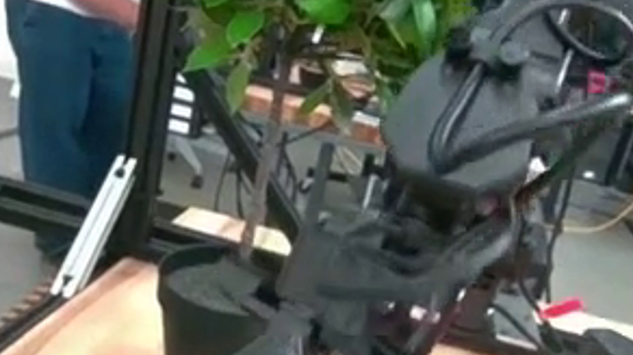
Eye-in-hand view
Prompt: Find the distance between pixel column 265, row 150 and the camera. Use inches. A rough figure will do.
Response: 20 in or so.

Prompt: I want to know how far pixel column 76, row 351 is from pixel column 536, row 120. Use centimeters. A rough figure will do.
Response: Looks like 44 cm.

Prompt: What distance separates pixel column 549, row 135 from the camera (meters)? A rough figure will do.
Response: Roughly 0.28 m from the viewpoint.

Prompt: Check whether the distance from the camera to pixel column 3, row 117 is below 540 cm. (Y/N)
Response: Y

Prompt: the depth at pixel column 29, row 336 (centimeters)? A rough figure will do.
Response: The depth is 58 cm.

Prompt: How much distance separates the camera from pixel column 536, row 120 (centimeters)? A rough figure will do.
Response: About 28 cm.

